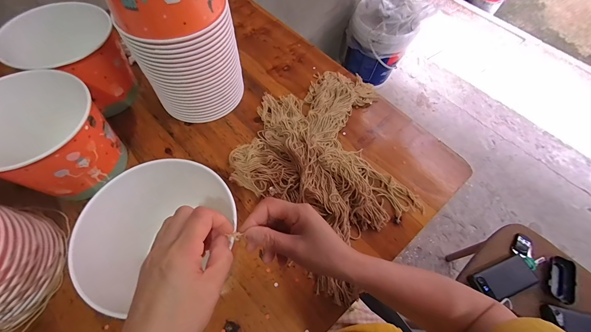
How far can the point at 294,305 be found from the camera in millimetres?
366

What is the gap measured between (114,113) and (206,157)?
20.8 cm

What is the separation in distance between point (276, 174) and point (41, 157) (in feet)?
0.98

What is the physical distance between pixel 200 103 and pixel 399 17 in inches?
41.03

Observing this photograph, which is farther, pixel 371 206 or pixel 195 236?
pixel 371 206

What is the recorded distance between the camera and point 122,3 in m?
0.32

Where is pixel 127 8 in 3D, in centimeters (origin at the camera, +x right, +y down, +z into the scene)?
(-20.7, -19.4, 32.4)

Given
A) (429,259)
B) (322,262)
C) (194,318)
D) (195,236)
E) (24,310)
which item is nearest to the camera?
(194,318)

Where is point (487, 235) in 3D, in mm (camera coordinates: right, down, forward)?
(803, 291, 1103)

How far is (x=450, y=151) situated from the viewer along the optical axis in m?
0.49

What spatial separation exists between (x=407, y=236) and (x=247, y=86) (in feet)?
1.36

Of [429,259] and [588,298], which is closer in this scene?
[588,298]

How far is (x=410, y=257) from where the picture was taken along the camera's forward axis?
105.2cm

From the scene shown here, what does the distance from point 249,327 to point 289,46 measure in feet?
1.85

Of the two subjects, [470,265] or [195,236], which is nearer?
[195,236]

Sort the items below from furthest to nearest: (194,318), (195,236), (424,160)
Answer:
(424,160) > (195,236) > (194,318)

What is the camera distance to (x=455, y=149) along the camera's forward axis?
1.32 metres

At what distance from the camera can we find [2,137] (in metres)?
0.36

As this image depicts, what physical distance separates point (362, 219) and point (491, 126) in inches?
53.46

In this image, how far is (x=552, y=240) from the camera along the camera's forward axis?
113.5 centimetres

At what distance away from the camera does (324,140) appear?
1.530 feet

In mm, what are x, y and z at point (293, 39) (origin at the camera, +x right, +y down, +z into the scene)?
(-5, -303, 628)

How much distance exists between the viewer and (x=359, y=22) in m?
1.21
